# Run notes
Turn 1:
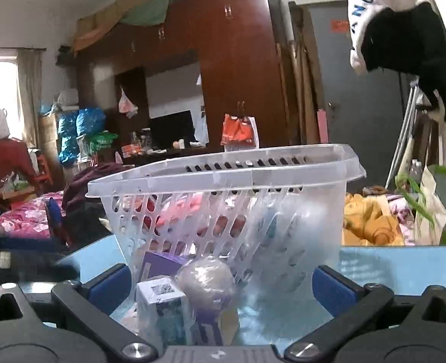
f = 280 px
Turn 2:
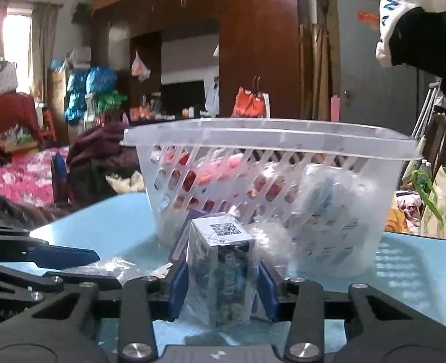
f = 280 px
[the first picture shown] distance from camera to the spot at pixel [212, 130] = 2.74m.
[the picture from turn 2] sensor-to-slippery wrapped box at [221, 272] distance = 0.12m.
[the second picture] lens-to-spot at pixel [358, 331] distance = 0.06m.
